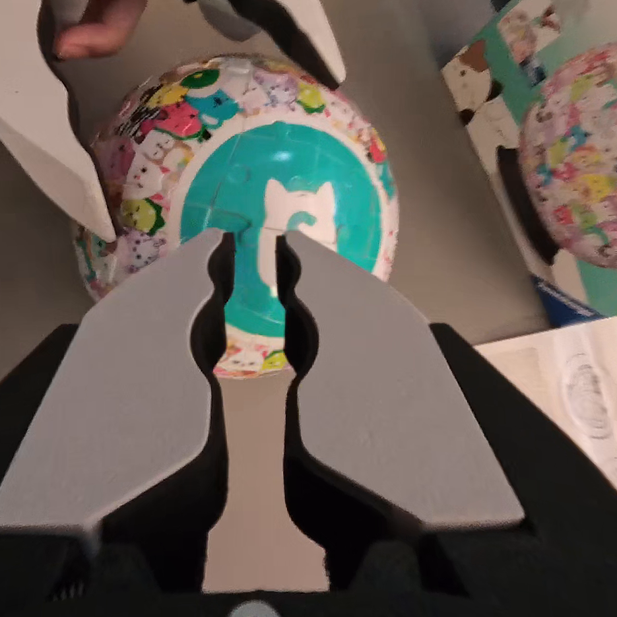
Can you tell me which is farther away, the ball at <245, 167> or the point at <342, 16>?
The point at <342, 16> lies farther out.
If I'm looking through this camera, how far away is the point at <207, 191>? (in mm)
153 mm, roughly.
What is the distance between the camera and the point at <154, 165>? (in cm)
Its depth is about 15.5 cm.
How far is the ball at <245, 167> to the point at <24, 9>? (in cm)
About 7.5 cm.
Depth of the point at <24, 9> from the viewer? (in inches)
The depth is 5.3 in.
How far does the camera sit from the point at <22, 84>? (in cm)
It's about 13.4 cm away.
